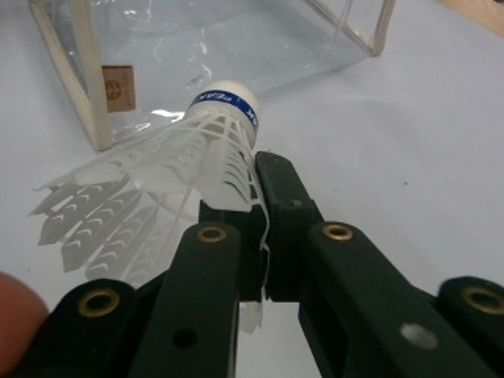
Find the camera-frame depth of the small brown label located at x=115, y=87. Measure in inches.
8.0 in

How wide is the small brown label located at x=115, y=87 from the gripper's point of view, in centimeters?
1.6 cm

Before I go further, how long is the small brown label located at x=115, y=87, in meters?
0.029 m

